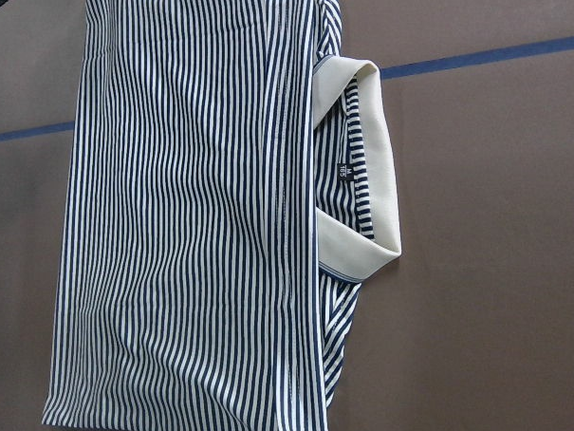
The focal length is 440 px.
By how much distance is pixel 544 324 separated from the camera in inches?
11.55

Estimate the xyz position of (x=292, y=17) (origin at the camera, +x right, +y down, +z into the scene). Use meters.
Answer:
(0.005, -0.175, 0.386)

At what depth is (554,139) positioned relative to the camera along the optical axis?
307 millimetres

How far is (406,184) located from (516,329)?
0.128 m

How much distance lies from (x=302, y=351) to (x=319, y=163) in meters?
0.151

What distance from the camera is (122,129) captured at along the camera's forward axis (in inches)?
17.35

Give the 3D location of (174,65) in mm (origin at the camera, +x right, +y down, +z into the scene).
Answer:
(-110, -147, 428)

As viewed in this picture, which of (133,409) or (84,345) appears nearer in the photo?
(133,409)

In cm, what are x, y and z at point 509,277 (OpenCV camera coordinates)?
(15.6, 4.4, 30.5)

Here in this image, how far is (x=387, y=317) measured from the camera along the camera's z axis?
1.091 ft

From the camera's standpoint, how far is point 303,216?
348 mm

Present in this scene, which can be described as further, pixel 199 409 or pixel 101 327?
pixel 101 327

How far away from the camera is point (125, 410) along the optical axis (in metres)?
0.395

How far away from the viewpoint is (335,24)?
14.82 inches

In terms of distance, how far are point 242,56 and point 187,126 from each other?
8.3 cm

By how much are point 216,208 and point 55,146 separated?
0.235 meters

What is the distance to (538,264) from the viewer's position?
0.983 ft

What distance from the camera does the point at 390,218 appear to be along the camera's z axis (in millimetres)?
331

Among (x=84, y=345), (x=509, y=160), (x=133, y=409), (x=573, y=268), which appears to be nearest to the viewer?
(x=573, y=268)

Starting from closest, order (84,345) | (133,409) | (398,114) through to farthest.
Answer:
(398,114) < (133,409) < (84,345)

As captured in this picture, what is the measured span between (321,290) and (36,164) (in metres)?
0.367

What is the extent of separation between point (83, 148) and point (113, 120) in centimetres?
4.7
